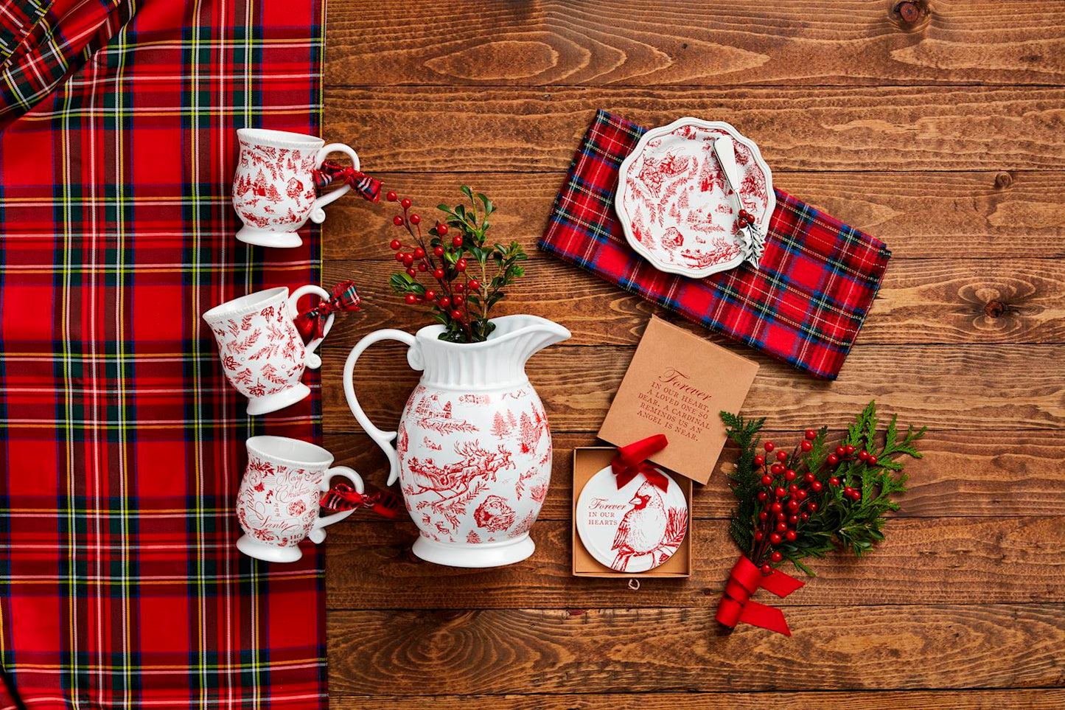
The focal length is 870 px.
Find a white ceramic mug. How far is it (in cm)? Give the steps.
Pixel: (265, 346)
Opposite edges: (258, 291), (276, 411)
Span in the image = √((276 − 258)² + (411 − 291)²) = 121 px
Real span ≈ 11.1 cm
Distance = focal length × real span ÷ span in the image = 870 × 11.1 ÷ 121 = 79.8 cm
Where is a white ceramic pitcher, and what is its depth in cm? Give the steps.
Pixel: (469, 441)
Opposite edges: (466, 343), (474, 565)
Span in the image = √((474 − 466)² + (565 − 343)²) = 222 px
Real span ≈ 19.7 cm
Distance = focal length × real span ÷ span in the image = 870 × 19.7 ÷ 222 = 77.2 cm
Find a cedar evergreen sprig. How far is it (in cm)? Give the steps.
Pixel: (815, 489)
Opposite edges: (732, 517), (919, 456)
Span in the image = √((919 − 732)² + (517 − 456)²) = 197 px
Real span ≈ 19.9 cm
Distance = focal length × real span ÷ span in the image = 870 × 19.9 ÷ 197 = 87.9 cm
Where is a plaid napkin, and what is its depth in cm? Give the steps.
Pixel: (741, 296)
Opposite edges: (559, 197), (863, 319)
Span in the image = √((863 − 559)² + (319 − 197)²) = 328 px
Real span ≈ 33.0 cm
Distance = focal length × real span ÷ span in the image = 870 × 33.0 ÷ 328 = 87.5 cm
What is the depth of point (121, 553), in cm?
86.8
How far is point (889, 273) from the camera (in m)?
0.89
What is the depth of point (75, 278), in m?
0.86
